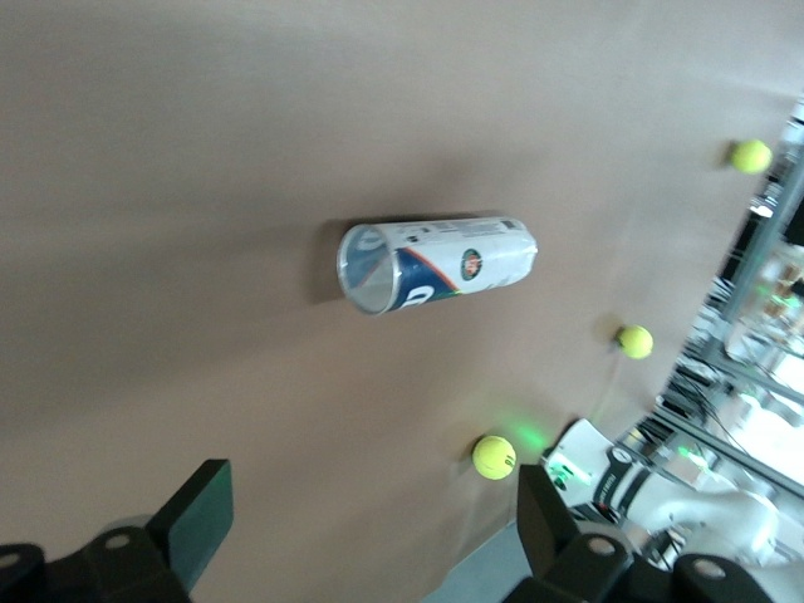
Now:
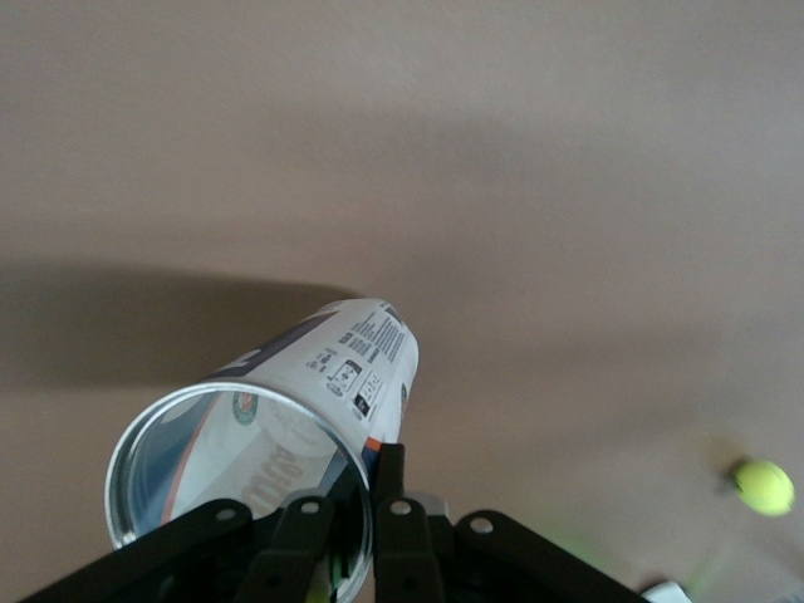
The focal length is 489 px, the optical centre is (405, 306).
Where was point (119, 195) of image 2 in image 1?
[358, 189]
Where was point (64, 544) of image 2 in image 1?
[294, 429]
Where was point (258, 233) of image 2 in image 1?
[416, 205]
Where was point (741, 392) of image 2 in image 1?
[624, 280]
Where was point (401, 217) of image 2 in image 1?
[481, 187]
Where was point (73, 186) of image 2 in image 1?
[338, 186]
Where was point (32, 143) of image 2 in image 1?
[325, 162]
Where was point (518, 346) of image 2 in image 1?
hidden
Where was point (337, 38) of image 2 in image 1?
[466, 82]
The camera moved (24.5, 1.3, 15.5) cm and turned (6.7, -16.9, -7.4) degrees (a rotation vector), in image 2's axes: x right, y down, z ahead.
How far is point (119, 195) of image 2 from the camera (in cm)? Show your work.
Match in image 1: (358, 189)
Lens distortion: small
With the camera's turn undone = (358, 189) rotated by (-6.7, 16.9, 7.4) degrees = (515, 251)
Parallax in x = 515 − 119 = 396 px
Pixels from centre = 515 − 405 = 110 px
Depth = (focal length × move right − pixels from centre × move ahead) / parallax = (489 × 24.5 − 110 × 15.5) / 396 = (11980.5 − 1705) / 396 = 10275.5 / 396 = 25.9 cm
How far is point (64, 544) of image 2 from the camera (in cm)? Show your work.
Match in image 1: (294, 429)
Lens distortion: small
With the camera's turn undone = (294, 429) rotated by (-6.7, 16.9, 7.4) degrees = (420, 481)
Parallax in x = 420 − 64 = 356 px
Pixels from centre = 420 − 405 = 15 px
Depth = (focal length × move right − pixels from centre × move ahead) / parallax = (489 × 24.5 − 15 × 15.5) / 356 = (11980.5 − 232.5) / 356 = 11748 / 356 = 33.0 cm
